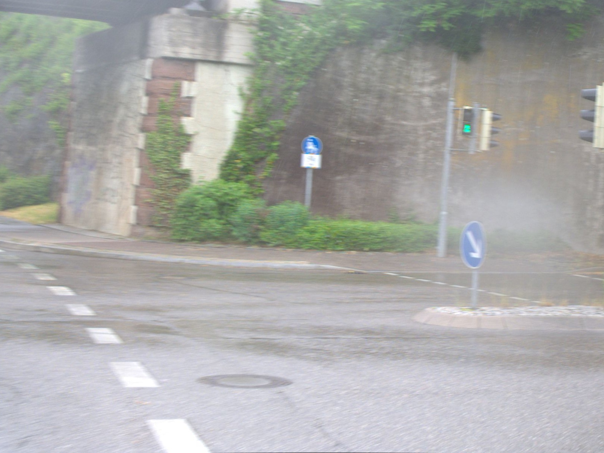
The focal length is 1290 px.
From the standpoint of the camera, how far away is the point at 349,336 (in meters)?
14.4

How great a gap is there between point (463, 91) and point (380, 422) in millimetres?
21025

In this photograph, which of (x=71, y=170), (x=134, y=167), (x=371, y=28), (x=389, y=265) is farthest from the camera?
(x=71, y=170)

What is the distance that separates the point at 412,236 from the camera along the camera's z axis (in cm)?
2778

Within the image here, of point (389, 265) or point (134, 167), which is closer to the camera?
point (389, 265)

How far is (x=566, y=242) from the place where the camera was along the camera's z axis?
28.5 m

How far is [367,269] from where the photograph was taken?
25713 mm

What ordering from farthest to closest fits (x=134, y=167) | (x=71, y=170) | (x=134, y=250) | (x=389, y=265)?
(x=71, y=170) → (x=134, y=167) → (x=134, y=250) → (x=389, y=265)

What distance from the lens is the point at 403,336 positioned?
14833mm

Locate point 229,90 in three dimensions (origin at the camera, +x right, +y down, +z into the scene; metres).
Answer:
(-1.78, -3.30, 31.65)

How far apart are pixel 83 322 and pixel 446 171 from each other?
50.0 ft

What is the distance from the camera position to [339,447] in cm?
825

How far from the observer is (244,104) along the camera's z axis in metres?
31.8

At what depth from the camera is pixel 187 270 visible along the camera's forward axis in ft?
79.9

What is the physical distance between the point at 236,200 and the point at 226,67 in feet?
12.5

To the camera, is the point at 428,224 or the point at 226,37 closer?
the point at 428,224

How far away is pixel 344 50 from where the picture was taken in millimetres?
30995

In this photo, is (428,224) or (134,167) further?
(134,167)

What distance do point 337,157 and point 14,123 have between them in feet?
76.8

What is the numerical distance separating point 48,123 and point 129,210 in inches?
637

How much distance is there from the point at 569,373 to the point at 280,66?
2041cm

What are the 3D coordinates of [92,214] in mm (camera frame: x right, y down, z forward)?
(-5909, -324, 36477)

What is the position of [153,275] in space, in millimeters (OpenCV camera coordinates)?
(-2712, 880, 23583)
